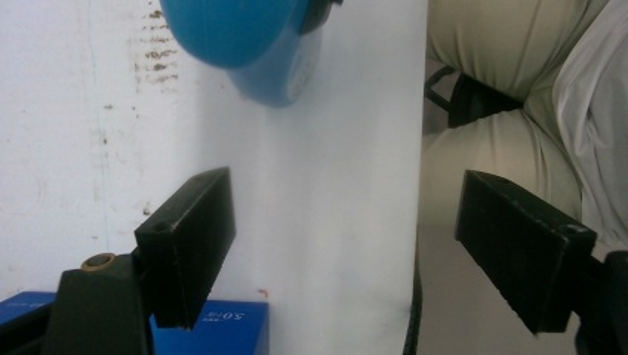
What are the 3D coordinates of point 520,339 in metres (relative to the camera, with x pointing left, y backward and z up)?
(-0.660, -1.010, -0.517)

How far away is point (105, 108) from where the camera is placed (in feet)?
0.958

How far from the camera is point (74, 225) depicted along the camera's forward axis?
1.003 feet

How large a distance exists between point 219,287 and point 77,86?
9.00 inches

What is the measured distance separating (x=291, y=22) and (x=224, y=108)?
0.185m

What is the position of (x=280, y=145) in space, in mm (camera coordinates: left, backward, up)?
(29, -295, 29)

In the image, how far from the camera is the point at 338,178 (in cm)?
29.8

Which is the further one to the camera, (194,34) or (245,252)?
(245,252)

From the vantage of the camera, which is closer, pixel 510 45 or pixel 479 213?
pixel 479 213

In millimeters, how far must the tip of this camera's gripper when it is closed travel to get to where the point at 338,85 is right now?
197

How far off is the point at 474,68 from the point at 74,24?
18.68 inches

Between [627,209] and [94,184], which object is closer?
[94,184]

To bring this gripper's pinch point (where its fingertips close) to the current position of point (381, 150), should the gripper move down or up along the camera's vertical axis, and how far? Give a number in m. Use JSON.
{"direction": "up", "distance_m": 0.031}

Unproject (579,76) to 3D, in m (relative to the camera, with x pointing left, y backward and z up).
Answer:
(-0.311, -0.370, 0.118)

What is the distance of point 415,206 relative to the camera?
0.986 ft

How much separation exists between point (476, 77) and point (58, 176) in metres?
0.533

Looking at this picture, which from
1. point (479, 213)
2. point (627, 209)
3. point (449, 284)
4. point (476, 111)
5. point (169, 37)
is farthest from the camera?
point (449, 284)

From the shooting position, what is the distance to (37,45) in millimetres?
286

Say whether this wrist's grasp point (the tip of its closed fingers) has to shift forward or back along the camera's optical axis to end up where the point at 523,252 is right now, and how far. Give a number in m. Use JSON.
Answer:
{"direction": "back", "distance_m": 0.036}

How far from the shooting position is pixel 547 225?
0.070 metres

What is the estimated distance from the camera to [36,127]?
295 mm

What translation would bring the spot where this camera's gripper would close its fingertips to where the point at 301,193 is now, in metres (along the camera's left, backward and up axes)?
(0.021, -0.187, -0.008)

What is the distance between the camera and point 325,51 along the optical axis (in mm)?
285

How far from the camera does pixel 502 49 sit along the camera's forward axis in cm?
41.4

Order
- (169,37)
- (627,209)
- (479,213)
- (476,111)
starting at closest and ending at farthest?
(479,213), (169,37), (627,209), (476,111)

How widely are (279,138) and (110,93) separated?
159 millimetres
